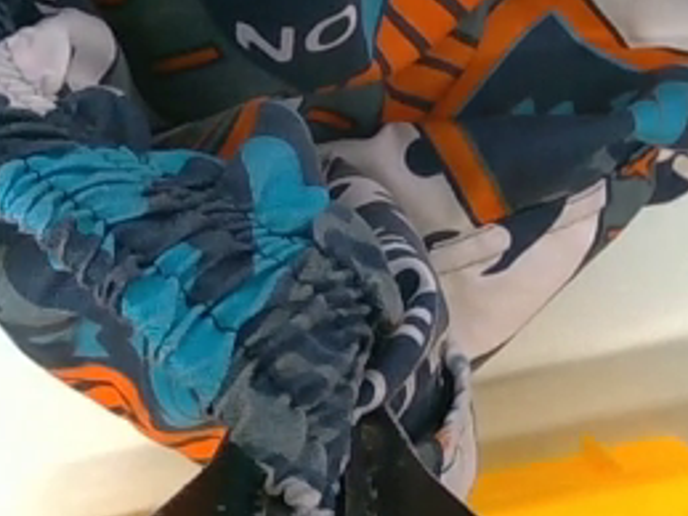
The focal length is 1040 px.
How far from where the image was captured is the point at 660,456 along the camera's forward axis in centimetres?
31.9

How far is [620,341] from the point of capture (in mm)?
343

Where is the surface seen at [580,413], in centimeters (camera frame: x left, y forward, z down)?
(-7.9, 34.5, 5.2)

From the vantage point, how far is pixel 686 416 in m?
0.351

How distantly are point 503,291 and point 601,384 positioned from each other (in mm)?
86

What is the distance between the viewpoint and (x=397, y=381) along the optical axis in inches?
4.91

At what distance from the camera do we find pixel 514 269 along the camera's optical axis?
10.88 inches

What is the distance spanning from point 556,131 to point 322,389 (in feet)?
0.586

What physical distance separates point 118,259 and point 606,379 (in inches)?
10.50

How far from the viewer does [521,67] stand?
0.283 metres

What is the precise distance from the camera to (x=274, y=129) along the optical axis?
0.462 feet

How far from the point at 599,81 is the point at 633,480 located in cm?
11.3

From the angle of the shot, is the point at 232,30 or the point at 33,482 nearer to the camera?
the point at 232,30

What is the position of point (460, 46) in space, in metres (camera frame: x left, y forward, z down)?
(-0.031, 0.273, -0.055)

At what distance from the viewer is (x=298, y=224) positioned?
11.7 cm

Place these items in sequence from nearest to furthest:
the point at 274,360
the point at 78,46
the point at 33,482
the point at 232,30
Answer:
the point at 274,360
the point at 78,46
the point at 232,30
the point at 33,482

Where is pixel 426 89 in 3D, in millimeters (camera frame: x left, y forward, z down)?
(-22, 274, -44)

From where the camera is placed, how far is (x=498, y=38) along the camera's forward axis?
282mm

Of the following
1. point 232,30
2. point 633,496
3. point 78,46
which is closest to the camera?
point 78,46

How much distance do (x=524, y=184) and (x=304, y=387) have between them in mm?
174

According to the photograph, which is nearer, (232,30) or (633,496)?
(232,30)

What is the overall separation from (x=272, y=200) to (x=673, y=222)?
0.246 meters

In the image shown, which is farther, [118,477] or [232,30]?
[118,477]
